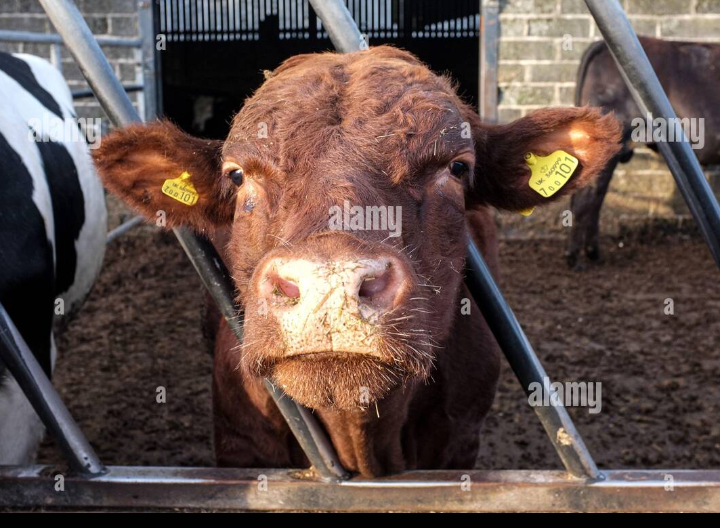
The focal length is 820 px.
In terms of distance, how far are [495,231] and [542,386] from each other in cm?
151

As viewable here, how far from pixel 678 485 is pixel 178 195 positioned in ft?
4.33

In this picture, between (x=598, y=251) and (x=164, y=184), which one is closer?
(x=164, y=184)

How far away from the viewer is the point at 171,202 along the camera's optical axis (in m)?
2.02

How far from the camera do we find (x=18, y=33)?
4.72m

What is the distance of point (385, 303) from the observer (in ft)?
4.59

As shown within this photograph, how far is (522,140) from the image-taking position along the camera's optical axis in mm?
1989

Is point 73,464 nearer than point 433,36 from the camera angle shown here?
Yes

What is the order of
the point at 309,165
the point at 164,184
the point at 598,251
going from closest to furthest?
the point at 309,165
the point at 164,184
the point at 598,251

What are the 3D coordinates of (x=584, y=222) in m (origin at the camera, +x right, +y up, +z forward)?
(1.83, 0.34, 6.62)

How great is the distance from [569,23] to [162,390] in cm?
524

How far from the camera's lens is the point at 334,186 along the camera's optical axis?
155cm

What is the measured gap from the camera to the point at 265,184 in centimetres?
173

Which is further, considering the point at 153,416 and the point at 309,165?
the point at 153,416

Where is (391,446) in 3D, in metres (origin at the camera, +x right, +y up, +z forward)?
(0.08, -0.46, 2.09)

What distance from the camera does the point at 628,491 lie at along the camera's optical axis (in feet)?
5.82

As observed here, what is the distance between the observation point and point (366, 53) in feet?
6.43

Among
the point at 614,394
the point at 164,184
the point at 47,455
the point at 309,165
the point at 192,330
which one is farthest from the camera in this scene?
the point at 192,330

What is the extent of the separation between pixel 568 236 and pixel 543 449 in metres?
3.46

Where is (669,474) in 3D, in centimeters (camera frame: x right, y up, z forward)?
(67, -46, 178)

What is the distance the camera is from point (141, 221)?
7085 mm

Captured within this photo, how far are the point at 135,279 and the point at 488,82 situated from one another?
11.7ft
